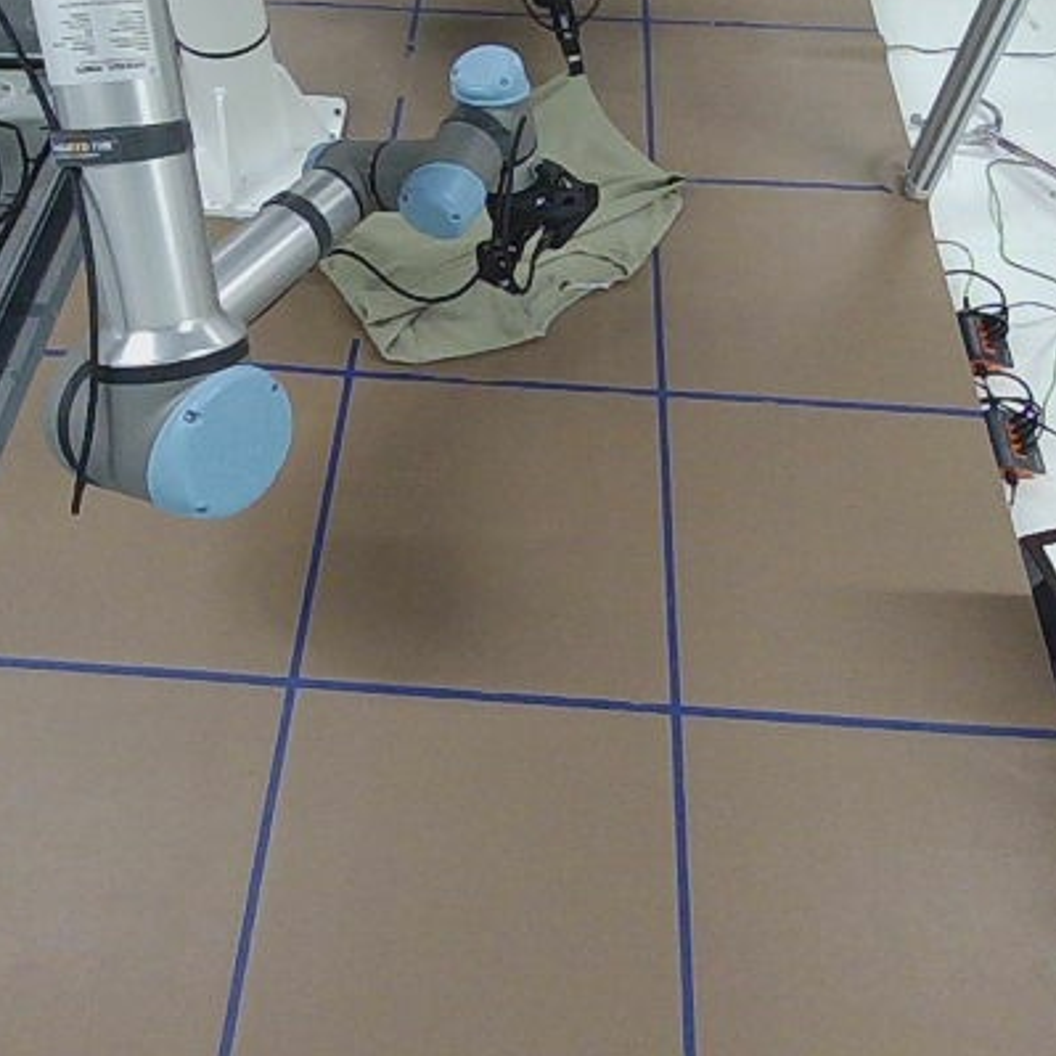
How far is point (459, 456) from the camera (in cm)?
118.1
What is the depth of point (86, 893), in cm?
90.8
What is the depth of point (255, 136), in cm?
138.1
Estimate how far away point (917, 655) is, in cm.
103.9
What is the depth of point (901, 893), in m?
0.910
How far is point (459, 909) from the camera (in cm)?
89.8
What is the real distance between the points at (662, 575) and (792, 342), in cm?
39.5
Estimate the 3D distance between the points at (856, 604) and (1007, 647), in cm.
15.8
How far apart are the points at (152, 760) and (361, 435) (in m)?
0.428
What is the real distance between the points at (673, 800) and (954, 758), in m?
0.288
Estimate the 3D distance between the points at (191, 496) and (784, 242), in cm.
99.5
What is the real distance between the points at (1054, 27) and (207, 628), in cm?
188.1
